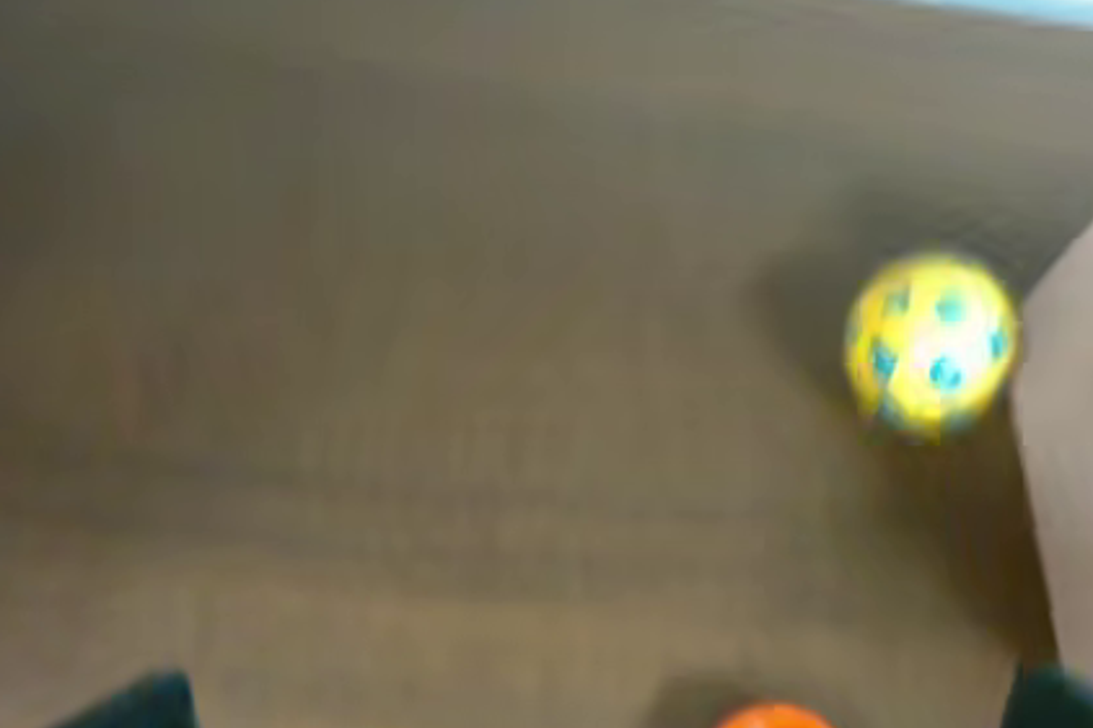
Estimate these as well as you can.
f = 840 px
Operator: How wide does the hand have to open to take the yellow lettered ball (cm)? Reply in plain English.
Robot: About 6.1 centimetres across.
